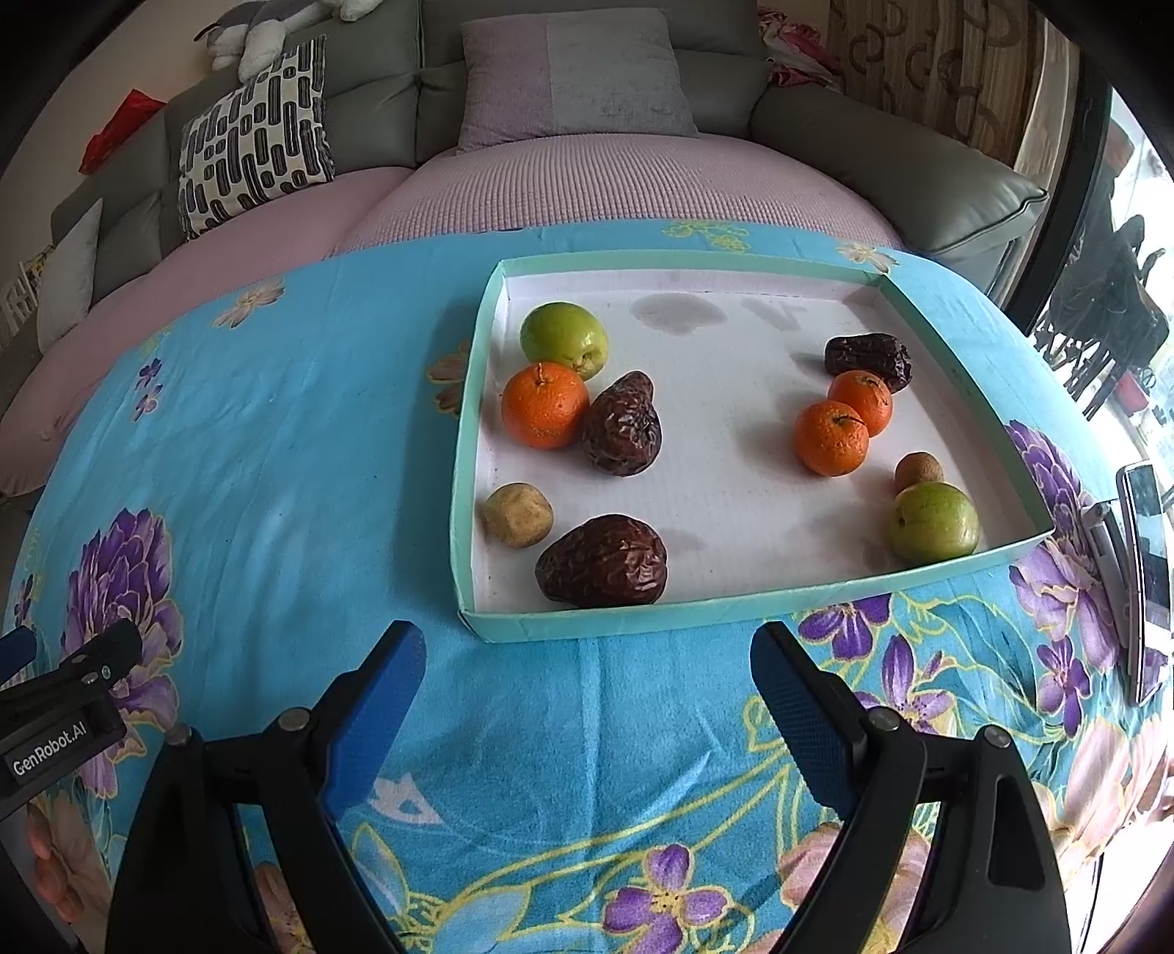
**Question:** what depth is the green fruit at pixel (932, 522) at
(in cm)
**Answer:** The depth is 14.2 cm.

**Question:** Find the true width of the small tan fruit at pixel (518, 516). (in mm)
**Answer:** 26 mm, roughly.

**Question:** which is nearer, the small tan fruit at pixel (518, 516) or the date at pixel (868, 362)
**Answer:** The small tan fruit, by the look of it.

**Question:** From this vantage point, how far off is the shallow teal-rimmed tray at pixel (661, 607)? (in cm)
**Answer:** Approximately 13.4 cm.

